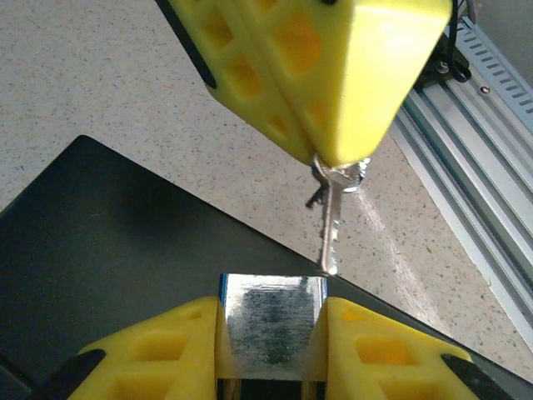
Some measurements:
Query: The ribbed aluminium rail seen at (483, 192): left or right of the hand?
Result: Right.
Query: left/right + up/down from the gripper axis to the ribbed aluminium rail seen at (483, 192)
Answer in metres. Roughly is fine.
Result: 0.20 m to the right, then 0.06 m down.
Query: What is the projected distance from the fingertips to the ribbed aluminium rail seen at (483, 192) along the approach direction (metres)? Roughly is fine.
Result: Around 0.21 m.
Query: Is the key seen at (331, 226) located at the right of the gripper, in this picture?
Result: Yes.
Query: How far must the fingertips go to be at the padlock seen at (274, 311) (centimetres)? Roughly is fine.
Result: Around 1 cm.
